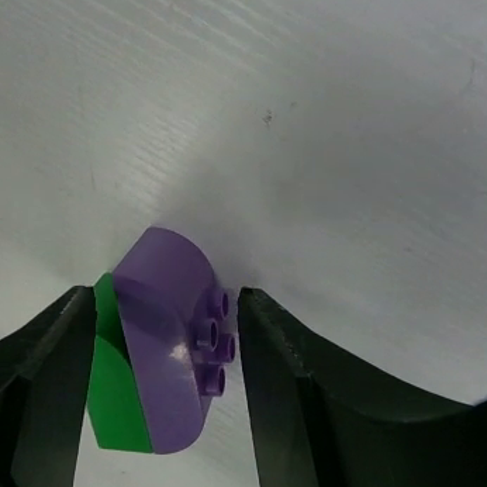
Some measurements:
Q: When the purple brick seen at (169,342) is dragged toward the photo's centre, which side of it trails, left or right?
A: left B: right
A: A: left
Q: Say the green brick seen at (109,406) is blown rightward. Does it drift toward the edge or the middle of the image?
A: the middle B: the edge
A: A: the middle
